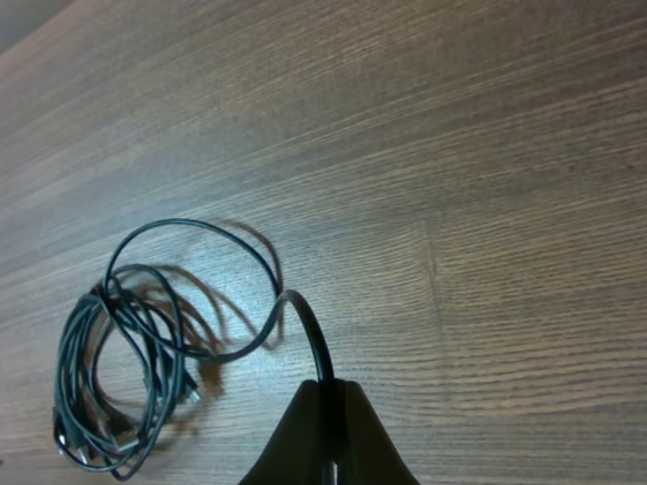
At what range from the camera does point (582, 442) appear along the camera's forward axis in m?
0.189

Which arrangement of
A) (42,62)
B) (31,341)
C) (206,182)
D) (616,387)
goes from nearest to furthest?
(616,387) < (206,182) < (31,341) < (42,62)

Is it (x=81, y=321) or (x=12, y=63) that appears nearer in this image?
(x=81, y=321)

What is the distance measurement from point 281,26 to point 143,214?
168mm

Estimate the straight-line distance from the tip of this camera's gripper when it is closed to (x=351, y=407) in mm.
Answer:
18

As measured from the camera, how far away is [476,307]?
216 millimetres

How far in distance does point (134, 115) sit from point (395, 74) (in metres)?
0.214

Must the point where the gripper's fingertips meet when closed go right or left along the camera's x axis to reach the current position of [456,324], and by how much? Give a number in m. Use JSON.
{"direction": "right", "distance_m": 0.065}

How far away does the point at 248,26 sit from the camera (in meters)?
0.304

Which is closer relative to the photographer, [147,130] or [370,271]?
[370,271]

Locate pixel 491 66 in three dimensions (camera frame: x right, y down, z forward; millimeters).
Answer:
(88, -92, 226)

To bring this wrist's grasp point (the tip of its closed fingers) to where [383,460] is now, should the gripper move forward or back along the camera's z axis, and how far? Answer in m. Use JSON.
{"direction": "back", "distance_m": 0.034}

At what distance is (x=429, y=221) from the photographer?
0.232 meters

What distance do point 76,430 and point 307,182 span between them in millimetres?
249

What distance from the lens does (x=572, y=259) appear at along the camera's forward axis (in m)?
0.199

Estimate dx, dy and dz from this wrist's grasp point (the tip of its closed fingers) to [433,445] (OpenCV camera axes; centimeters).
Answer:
(5.3, 6.7, 12.3)

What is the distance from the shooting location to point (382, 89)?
253 millimetres

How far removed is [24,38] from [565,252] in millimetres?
513

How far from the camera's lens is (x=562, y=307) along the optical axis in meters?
0.199

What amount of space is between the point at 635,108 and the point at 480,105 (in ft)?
0.226

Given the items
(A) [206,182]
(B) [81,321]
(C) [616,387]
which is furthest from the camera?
(B) [81,321]

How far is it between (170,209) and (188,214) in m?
0.018

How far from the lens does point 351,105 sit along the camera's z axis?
261mm

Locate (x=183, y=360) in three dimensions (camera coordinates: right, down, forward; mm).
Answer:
(-91, 77, 286)

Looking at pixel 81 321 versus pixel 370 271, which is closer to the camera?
pixel 370 271

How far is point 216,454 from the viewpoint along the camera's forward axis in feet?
0.903

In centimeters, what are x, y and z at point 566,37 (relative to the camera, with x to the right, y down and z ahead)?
(12.0, -10.1, 21.1)
